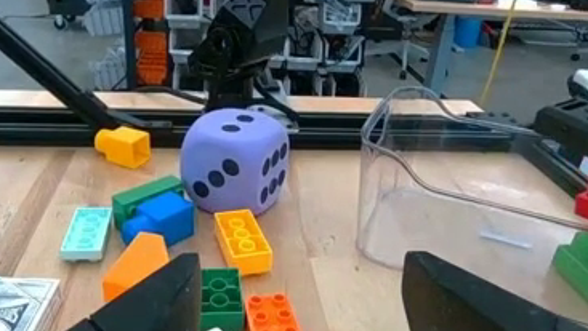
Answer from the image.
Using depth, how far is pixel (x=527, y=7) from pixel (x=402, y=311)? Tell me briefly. approx 211.6 cm
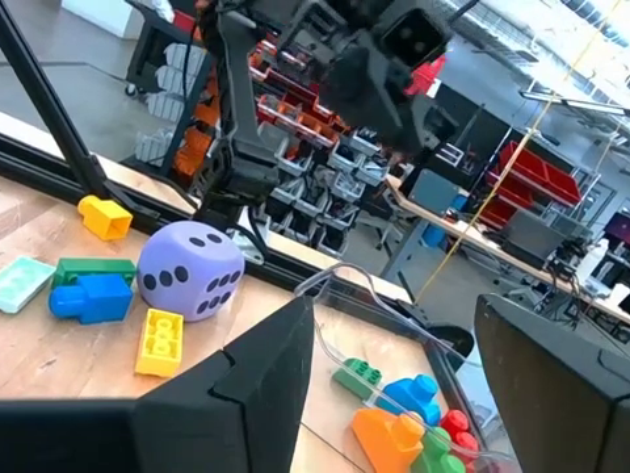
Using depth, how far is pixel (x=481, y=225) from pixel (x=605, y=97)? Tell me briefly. approx 329.9 cm
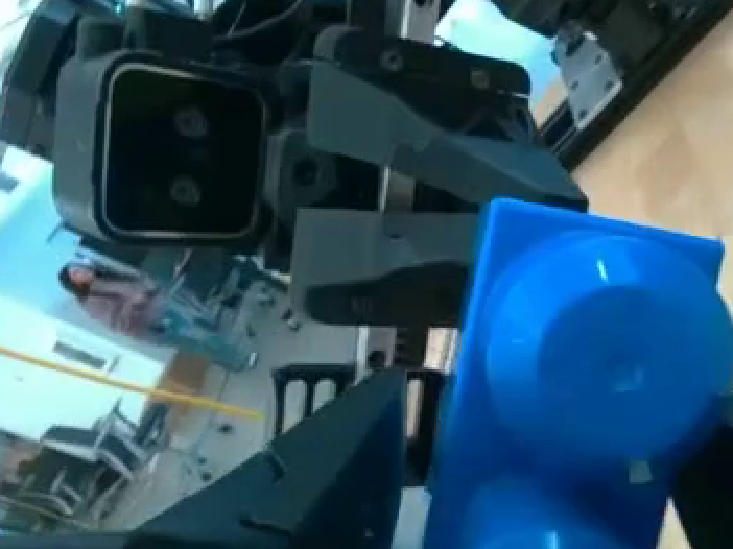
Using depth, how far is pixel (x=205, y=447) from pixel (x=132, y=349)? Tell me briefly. approx 89.9 cm
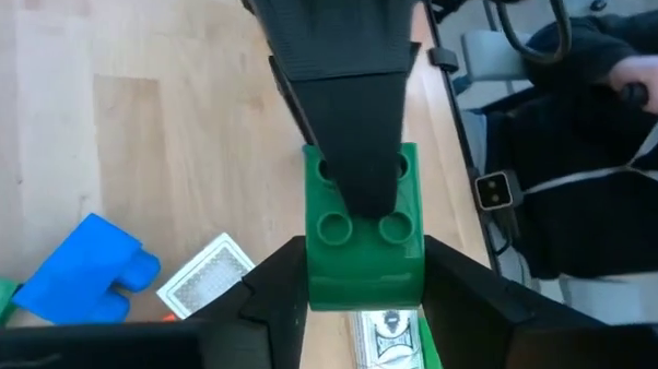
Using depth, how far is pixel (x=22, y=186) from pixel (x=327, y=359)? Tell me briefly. approx 27.6 cm
